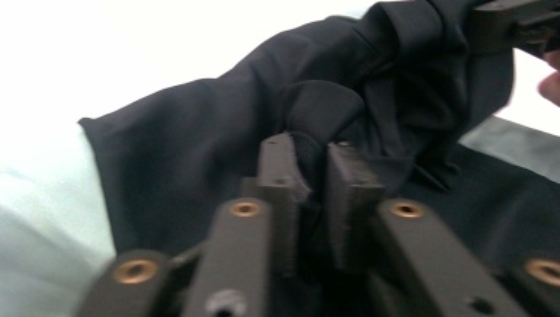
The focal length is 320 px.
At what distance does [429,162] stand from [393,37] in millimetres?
85

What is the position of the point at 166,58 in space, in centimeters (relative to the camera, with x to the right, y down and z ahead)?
(-9.1, -8.0, 24.9)

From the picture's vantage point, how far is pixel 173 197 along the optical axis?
0.131m

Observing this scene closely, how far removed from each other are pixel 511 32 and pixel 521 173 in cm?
11.3

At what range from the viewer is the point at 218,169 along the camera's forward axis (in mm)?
148

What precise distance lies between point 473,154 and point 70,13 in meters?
0.344

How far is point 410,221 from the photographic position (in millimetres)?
68

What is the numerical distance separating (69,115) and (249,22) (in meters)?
0.196

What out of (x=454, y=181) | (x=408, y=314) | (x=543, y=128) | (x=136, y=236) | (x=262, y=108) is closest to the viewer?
(x=408, y=314)

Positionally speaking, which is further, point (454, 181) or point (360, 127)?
point (454, 181)

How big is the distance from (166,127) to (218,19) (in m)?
0.195

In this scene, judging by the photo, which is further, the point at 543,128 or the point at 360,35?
the point at 543,128

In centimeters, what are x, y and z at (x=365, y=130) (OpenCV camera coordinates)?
(4.2, -1.4, 15.5)

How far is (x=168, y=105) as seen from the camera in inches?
6.39

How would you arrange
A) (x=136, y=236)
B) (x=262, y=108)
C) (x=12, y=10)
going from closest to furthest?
(x=136, y=236), (x=262, y=108), (x=12, y=10)

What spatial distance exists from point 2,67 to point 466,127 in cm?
29.3

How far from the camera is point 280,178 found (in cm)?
8.5

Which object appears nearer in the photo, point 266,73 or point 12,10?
point 266,73

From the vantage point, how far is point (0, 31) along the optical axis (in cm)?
22.6

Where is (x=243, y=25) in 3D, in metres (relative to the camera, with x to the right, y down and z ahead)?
(-0.036, -0.132, 0.311)

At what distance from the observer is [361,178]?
0.083m

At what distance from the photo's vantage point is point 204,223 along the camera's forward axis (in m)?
0.129

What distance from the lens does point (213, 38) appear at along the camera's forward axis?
283 mm
